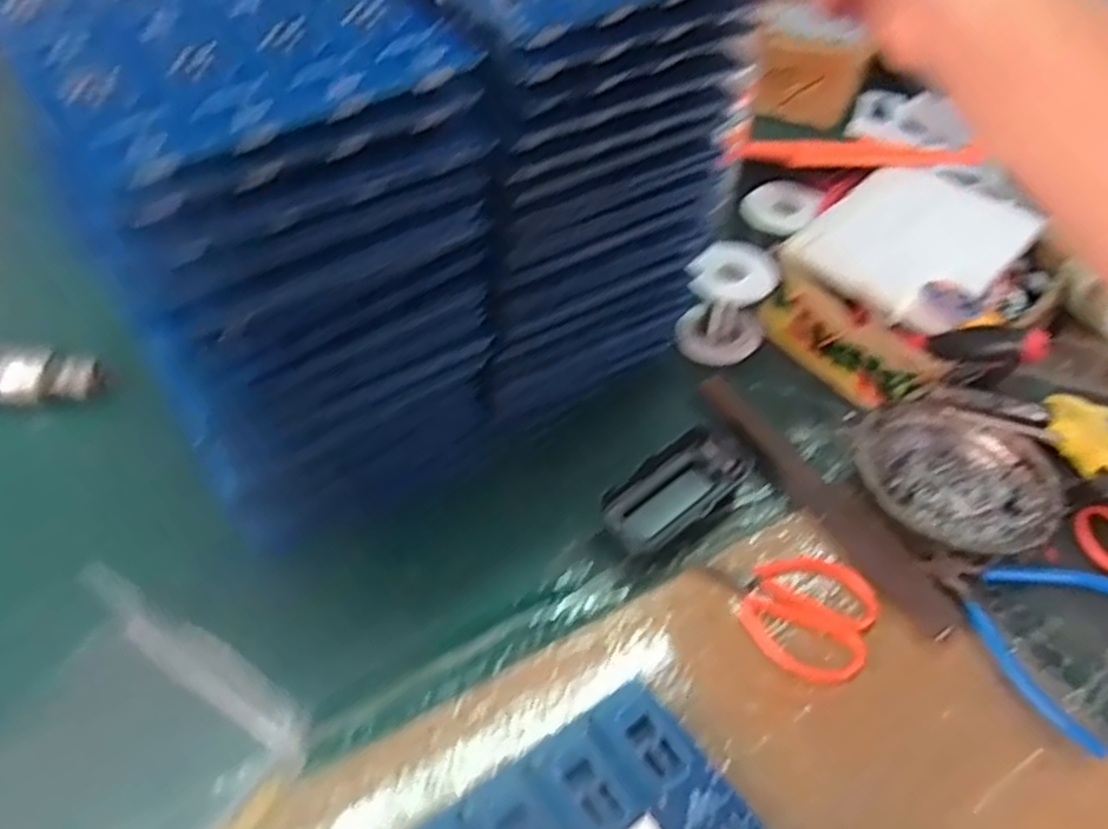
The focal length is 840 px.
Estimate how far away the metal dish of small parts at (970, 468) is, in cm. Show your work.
Endpoints: (848, 426), (1060, 525)
True size ≈ 15.6 cm
Apparent size = √((1060 − 848)² + (525 − 426)²) = 234 px
Distance = focal length × true size ÷ apparent size = 840 × 15.6 ÷ 234 = 56.0 cm
